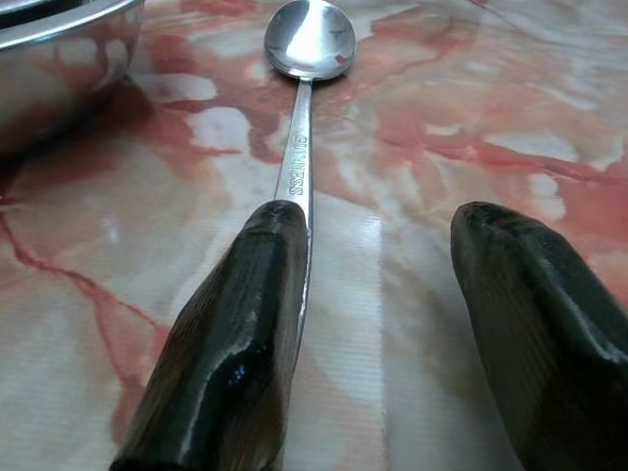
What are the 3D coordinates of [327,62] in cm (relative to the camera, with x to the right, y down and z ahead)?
(0.5, -7.2, 17.7)

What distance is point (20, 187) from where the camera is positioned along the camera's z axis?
0.12 m

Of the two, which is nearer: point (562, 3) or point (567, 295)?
point (567, 295)

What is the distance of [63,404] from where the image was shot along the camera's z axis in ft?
0.27

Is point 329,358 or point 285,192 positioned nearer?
point 329,358

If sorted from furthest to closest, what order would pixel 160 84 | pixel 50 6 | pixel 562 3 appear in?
1. pixel 562 3
2. pixel 160 84
3. pixel 50 6

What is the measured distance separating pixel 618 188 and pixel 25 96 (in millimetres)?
183

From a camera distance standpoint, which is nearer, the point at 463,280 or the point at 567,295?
the point at 567,295

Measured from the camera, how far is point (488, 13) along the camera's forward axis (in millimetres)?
282

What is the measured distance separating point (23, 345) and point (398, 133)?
132 mm

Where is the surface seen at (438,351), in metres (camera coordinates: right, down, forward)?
(0.028, 0.026, 0.097)

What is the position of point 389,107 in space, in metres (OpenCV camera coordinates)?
(0.031, -0.053, 0.175)

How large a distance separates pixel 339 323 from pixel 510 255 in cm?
4.2

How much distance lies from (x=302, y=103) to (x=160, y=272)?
0.09m

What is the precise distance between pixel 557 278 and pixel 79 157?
13.4 cm

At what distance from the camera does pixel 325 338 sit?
0.319 ft

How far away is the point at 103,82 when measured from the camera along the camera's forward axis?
0.427ft

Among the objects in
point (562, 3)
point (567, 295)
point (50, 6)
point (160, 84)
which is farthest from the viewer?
point (562, 3)

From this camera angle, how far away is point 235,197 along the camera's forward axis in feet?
0.41

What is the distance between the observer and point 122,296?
10.0 cm

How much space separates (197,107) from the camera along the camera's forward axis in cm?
16.1

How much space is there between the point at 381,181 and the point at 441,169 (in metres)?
0.02

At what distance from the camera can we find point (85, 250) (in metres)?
0.11
